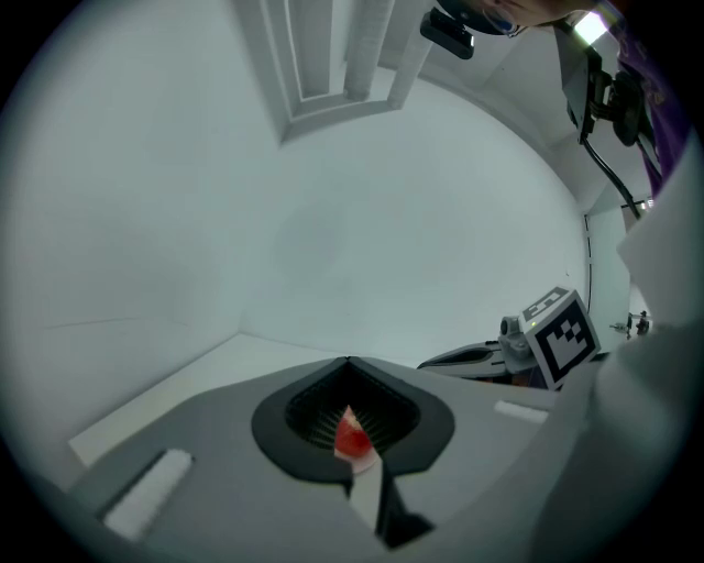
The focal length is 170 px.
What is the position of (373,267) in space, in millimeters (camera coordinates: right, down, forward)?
(80, -50, 626)

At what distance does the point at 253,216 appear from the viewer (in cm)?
54.7

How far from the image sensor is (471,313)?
2.240 feet

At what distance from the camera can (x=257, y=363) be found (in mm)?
408

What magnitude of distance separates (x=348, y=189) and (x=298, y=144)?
0.322 meters

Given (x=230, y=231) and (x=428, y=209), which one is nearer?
(x=230, y=231)

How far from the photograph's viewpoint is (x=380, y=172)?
0.627 metres

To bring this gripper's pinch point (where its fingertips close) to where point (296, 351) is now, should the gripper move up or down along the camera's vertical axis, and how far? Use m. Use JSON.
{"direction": "down", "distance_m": 0.196}

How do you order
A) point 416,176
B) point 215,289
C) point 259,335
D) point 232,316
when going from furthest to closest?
point 416,176 → point 259,335 → point 232,316 → point 215,289

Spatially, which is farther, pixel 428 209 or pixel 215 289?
pixel 428 209

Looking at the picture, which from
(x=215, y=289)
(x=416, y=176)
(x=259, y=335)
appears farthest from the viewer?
(x=416, y=176)

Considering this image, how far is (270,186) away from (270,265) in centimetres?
32.7

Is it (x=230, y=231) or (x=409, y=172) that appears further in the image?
(x=409, y=172)

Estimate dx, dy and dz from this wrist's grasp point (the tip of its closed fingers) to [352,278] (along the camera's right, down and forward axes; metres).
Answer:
(-0.008, -0.061, 0.509)

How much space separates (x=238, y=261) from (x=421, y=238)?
70.6 cm

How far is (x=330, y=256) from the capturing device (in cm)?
61.0

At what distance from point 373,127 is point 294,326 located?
966 millimetres

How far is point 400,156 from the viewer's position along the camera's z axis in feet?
2.093

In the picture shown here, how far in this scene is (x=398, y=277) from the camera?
638mm

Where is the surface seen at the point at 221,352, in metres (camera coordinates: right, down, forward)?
(-0.396, 0.217, 0.404)

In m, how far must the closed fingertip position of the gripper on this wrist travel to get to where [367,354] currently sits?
0.571

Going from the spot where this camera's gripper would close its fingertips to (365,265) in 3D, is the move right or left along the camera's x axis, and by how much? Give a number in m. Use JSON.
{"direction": "right", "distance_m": 0.042}

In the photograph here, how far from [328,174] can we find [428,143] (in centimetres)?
55.2

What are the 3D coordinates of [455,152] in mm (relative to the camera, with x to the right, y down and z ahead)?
(556, -693, 674)

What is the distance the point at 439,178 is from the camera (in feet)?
2.160

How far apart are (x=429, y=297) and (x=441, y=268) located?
0.135 meters

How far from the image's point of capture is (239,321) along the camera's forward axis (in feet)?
1.847
